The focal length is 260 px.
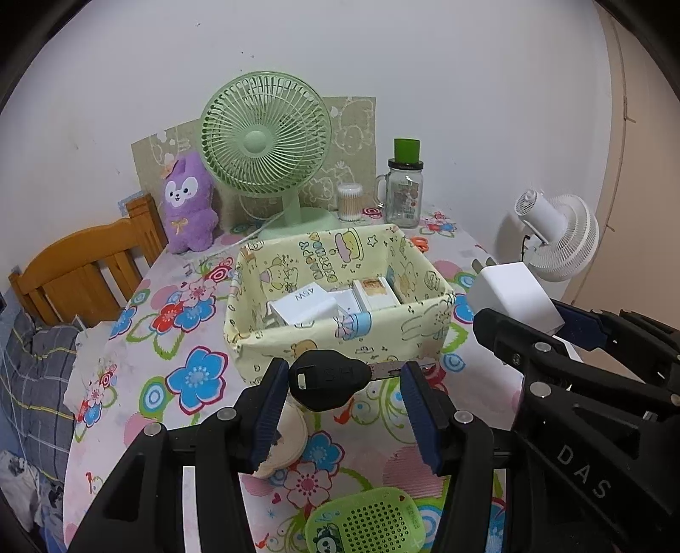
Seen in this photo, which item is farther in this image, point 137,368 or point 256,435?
point 137,368

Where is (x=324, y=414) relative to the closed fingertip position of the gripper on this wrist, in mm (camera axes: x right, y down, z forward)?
(-17, 77, 104)

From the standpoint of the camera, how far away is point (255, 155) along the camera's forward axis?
32.9 centimetres

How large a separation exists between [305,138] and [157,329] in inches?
14.27

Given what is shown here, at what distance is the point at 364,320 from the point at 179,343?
26.9cm

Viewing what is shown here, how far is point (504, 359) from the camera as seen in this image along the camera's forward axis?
0.310 feet

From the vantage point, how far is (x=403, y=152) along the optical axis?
1.435 feet

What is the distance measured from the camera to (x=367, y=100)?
467 mm

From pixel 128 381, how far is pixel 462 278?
521 mm

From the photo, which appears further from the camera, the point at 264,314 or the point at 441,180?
the point at 441,180

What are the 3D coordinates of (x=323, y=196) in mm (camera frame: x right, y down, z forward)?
(-47, -246, 604)

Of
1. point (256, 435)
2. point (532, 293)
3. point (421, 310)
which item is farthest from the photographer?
point (421, 310)

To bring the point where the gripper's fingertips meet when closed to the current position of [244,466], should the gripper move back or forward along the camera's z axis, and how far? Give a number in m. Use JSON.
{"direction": "back", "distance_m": 0.070}

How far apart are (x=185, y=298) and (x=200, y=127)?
28.4cm

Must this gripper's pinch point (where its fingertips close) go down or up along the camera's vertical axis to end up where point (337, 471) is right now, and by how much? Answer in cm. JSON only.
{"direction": "down", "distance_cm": 11.4}

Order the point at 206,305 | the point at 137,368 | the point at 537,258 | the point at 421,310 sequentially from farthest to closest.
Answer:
the point at 537,258 → the point at 206,305 → the point at 137,368 → the point at 421,310

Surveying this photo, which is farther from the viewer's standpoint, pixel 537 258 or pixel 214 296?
pixel 537 258

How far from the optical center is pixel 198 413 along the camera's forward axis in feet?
0.76

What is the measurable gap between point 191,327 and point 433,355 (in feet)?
1.05

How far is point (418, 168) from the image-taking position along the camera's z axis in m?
0.45

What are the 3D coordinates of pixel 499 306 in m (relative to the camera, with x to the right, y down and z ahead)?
(0.076, 0.004, 0.110)

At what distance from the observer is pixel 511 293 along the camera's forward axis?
109 mm

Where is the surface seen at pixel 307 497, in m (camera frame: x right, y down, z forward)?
(-0.029, 0.167, 0.170)

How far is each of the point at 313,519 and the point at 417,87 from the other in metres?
0.76

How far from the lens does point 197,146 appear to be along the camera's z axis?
1.078ft

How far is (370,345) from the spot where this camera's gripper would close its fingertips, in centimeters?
8.6

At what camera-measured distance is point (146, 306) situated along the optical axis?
1.219ft
